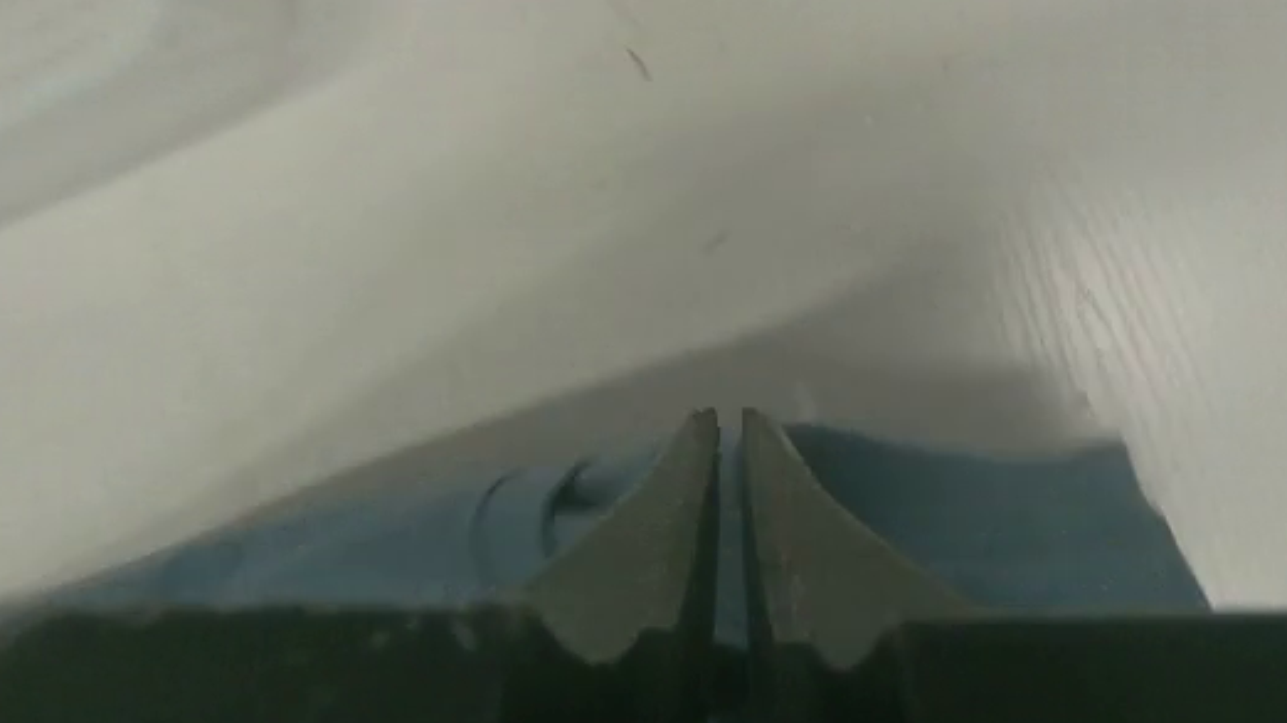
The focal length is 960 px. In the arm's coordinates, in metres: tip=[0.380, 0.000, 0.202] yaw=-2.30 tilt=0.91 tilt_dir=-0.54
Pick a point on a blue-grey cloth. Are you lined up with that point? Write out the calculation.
Blue-grey cloth: pixel (1036, 536)
Spot straight below the gripper: (864, 372)
Offset right in the image ≈ 0.057 m
Offset up in the image ≈ -0.051 m
Image right, in the arm's axes = (cos(yaw), sin(yaw)) = (cos(-2.30), sin(-2.30)) = (-0.666, -0.746)
Image up, in the arm's axes = (-sin(yaw), cos(yaw)) = (0.746, -0.666)
Move = offset right * image right + offset up * image up = 0.057 * (-0.666, -0.746) + (-0.051) * (0.746, -0.666) = (-0.076, -0.009) m
Goal = tip + move = (0.380, 0.000) + (-0.076, -0.009) = (0.304, -0.009) m
Distance to move = sqrt((-0.076)^2 + (-0.009)^2) = 0.077 m
Lined up (within 0.02 m)? 0.077 >= 0.02, so no
